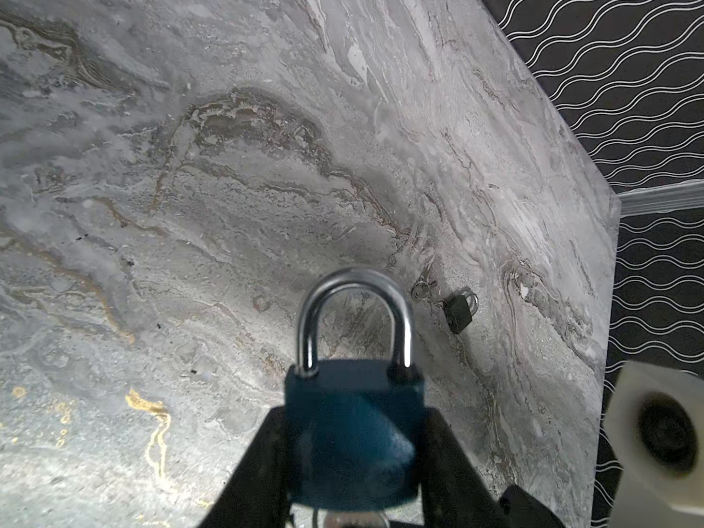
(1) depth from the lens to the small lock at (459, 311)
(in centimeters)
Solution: About 36.6 centimeters
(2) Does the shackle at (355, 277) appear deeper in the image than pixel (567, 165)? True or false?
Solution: False
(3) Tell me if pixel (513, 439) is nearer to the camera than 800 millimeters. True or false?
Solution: True
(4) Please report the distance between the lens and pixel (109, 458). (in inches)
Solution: About 8.1 inches
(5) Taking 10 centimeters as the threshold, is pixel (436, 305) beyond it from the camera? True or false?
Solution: True
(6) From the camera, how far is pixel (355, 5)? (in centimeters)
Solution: About 30.8 centimeters
